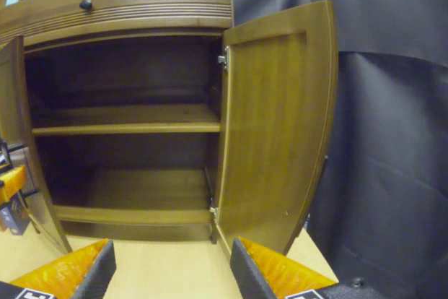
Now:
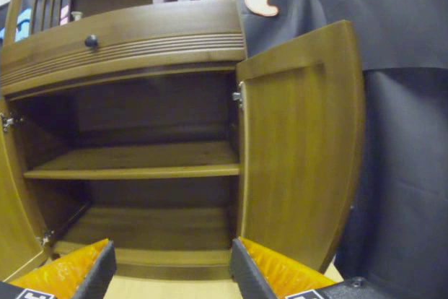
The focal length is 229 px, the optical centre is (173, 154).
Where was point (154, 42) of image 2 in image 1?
[146, 7]
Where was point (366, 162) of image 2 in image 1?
[340, 138]
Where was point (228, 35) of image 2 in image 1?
[217, 5]
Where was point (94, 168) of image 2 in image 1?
[80, 125]
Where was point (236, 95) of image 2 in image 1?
[221, 58]
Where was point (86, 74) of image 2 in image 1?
[79, 33]
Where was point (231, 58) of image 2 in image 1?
[219, 25]
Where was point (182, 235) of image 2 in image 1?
[161, 195]
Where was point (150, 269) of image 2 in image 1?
[130, 229]
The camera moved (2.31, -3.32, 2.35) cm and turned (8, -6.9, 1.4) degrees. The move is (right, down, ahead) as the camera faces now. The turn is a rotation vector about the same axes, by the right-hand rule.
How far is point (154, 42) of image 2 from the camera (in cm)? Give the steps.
Match in image 1: (146, 7)
Lens distortion: too large to triangulate
Depth ≈ 36.1 cm
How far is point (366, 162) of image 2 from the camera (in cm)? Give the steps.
Match in image 1: (340, 138)
Lens distortion: too large to triangulate
Depth ≈ 73.1 cm
